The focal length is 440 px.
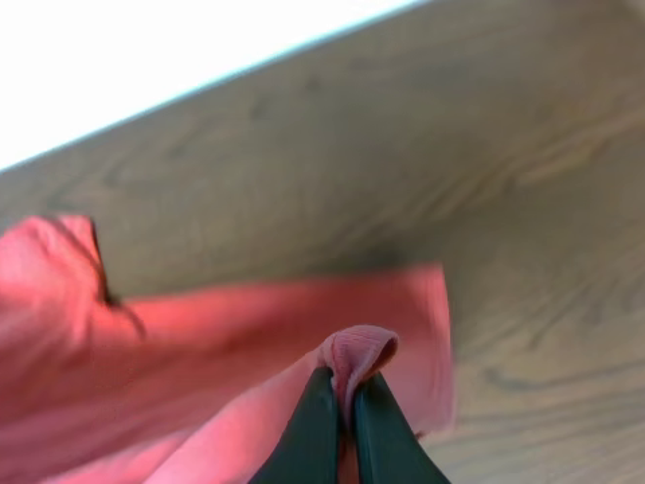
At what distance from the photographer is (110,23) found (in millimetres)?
550

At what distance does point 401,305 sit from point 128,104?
0.499m

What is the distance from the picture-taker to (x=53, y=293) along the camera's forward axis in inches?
23.85

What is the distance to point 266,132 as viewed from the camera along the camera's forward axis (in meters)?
0.634

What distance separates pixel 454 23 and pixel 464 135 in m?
0.197

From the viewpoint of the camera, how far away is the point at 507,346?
1.507 ft

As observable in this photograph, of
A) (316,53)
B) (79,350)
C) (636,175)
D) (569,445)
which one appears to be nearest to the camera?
(569,445)

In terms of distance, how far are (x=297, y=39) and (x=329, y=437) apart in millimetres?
676

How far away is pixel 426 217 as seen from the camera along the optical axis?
53.3 centimetres

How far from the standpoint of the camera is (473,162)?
21.49 inches

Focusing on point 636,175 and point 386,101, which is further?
point 386,101

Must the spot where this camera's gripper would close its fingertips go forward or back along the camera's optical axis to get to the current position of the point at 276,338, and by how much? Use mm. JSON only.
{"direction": "forward", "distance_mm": 419}

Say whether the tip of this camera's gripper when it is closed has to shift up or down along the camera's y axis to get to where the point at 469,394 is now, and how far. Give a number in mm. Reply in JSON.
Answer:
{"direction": "down", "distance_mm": 126}

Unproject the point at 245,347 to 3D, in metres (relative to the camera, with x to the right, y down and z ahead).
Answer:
(-0.090, 0.124, 0.518)

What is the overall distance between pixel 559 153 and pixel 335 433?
56.1 cm

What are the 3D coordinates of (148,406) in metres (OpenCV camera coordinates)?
(-0.200, 0.190, 0.513)

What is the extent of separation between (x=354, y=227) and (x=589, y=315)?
0.924ft

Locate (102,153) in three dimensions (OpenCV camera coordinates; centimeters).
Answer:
(-33.9, -13.6, 68.9)

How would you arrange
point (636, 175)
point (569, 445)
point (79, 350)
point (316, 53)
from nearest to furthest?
1. point (569, 445)
2. point (636, 175)
3. point (79, 350)
4. point (316, 53)

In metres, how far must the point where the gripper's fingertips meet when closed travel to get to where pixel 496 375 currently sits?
0.413

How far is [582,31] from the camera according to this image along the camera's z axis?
57.9 centimetres

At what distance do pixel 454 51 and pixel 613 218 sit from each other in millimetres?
315

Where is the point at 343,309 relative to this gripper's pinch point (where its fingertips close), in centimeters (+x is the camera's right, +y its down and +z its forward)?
(2.0, 4.4, 41.3)

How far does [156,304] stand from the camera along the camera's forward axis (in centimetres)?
56.9

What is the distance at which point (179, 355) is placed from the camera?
1.745ft

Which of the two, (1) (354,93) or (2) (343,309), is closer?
(2) (343,309)

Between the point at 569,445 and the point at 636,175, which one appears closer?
the point at 569,445
